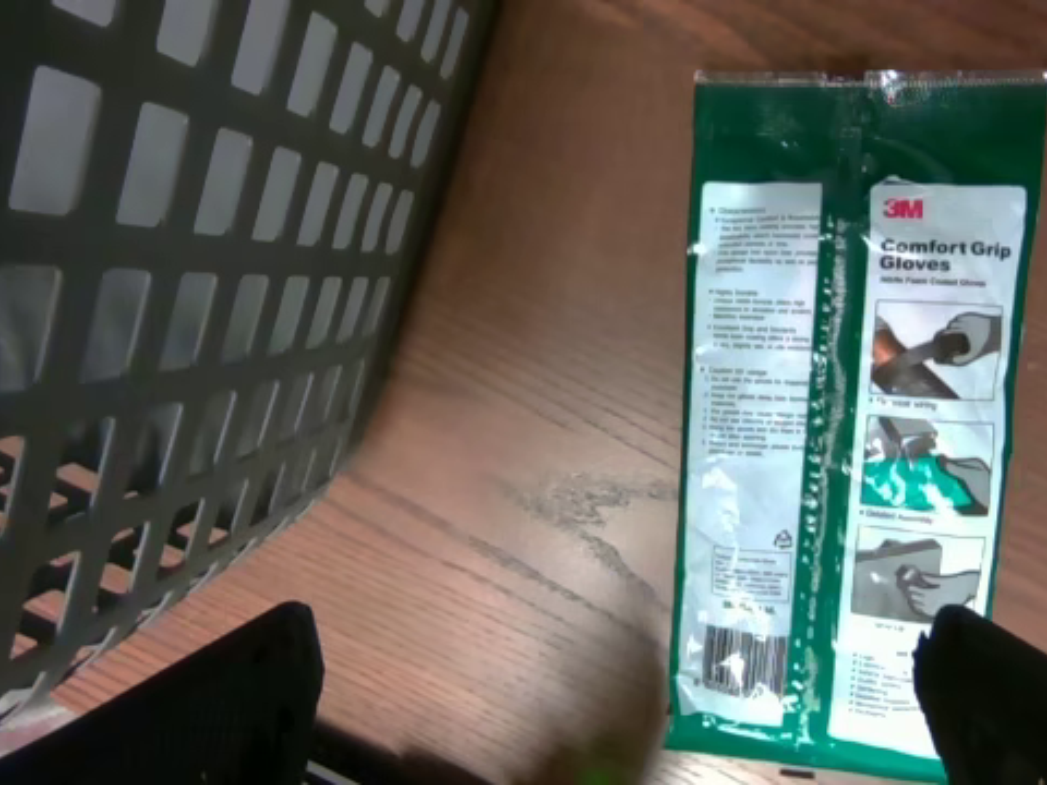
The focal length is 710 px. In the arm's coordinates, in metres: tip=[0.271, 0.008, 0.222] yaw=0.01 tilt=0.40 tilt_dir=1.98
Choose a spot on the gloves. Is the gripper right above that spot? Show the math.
Gloves: pixel (860, 415)
Going straight down, the gripper lands at: (692, 427)
Offset right in the picture ≈ 0.068 m
Offset up in the picture ≈ 0.009 m
Picture right, in the arm's axes = (cos(yaw), sin(yaw)) = (cos(0.01), sin(0.01)) = (1.000, 0.010)
Picture up, in the arm's axes = (-sin(yaw), cos(yaw)) = (-0.010, 1.000)
Move = offset right * picture right + offset up * picture up = 0.068 * (1.000, 0.010) + 0.009 * (-0.010, 1.000) = (0.068, 0.010) m
Target = tip + move = (0.271, 0.008) + (0.068, 0.010) = (0.339, 0.018) m
Distance to move = sqrt(0.068^2 + 0.010^2) = 0.069 m
Lined up (within 0.02 m)? 0.069 >= 0.02, so no
